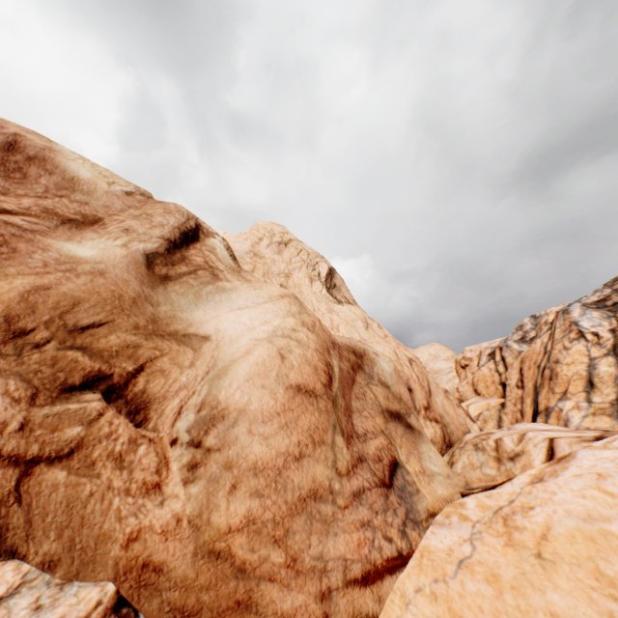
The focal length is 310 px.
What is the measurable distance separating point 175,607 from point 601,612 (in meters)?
6.15

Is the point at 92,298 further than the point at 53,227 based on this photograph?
No

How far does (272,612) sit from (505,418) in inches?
1042

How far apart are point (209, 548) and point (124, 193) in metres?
9.02

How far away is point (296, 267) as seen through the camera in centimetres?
1644

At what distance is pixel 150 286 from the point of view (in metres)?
7.27

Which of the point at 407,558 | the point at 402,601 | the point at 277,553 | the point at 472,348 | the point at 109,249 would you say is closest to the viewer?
the point at 277,553

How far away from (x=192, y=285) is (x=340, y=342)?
4.40 m

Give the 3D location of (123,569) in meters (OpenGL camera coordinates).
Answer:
(-2.87, -4.02, -4.77)

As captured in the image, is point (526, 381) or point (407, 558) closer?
point (407, 558)

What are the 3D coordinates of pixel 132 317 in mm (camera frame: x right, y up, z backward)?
(-3729, -174, -6539)

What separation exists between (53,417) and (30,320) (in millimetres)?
1978

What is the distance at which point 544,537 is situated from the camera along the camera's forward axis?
5.27 metres

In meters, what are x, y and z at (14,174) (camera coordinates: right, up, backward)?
(-7.66, 3.51, -8.05)

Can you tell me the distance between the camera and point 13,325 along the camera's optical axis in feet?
18.6

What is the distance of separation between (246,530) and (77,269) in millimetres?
6286

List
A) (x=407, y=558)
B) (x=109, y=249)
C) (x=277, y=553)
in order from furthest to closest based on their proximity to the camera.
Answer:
(x=109, y=249) > (x=407, y=558) > (x=277, y=553)

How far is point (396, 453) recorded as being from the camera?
305 inches

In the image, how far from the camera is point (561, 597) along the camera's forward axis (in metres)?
4.53

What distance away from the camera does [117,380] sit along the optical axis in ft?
18.5

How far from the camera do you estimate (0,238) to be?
6535 millimetres

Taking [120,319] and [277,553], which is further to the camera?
[120,319]

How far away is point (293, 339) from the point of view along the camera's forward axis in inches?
279
